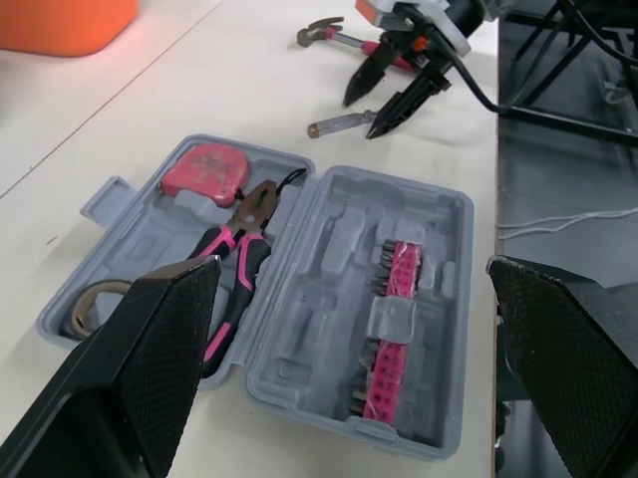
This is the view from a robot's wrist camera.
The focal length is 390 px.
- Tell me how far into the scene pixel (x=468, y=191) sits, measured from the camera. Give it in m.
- 0.337 m
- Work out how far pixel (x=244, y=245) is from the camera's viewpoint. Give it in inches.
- 10.7 in
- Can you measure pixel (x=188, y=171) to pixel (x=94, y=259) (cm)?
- 9.6 cm
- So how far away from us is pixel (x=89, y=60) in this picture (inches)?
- 18.0 in
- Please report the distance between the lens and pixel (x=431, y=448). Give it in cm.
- 19.7 cm
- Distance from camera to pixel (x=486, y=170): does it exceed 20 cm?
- yep
